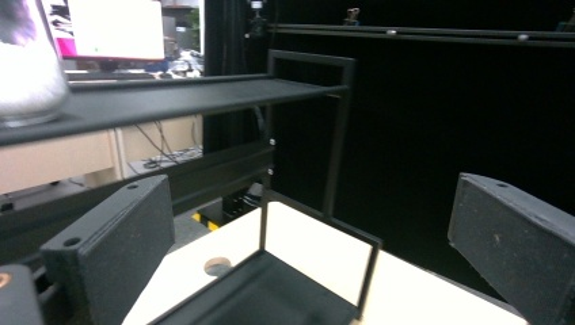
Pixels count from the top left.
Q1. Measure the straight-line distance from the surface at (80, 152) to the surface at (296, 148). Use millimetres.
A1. 1001 mm

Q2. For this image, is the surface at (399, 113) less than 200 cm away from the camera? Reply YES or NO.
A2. YES

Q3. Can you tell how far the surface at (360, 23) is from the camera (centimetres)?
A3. 106.7 cm

